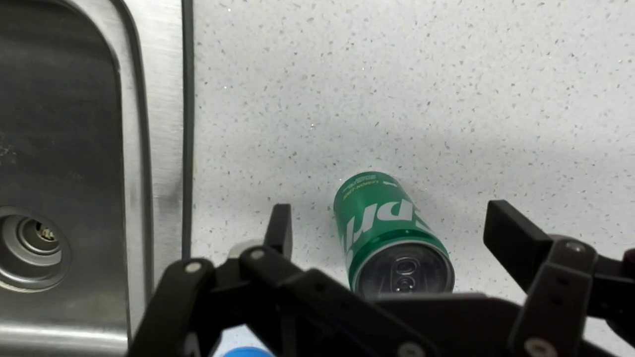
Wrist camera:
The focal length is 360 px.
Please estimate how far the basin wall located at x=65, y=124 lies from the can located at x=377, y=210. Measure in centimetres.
34.9
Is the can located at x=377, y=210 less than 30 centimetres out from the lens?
Yes
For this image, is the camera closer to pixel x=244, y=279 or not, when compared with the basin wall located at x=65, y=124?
Yes
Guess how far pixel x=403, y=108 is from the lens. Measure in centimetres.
25.9
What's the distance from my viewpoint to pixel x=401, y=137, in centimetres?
26.6
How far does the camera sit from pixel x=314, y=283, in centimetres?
9.5
